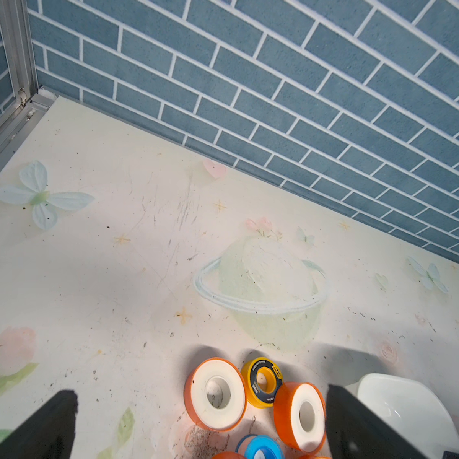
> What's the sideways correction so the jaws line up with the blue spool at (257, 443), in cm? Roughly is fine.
7 cm right.
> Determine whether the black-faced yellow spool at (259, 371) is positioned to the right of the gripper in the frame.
Yes.
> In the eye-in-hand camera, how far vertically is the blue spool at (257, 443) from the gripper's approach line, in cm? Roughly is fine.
23 cm down.
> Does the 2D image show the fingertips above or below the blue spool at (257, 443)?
Above.
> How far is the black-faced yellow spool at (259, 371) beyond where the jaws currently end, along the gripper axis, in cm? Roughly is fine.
18 cm.
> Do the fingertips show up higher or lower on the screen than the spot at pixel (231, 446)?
Higher.
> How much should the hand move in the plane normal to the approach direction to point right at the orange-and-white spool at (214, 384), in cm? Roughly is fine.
2 cm right, then 21 cm down.
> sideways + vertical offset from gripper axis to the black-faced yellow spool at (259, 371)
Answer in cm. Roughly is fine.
8 cm right, then 21 cm down.
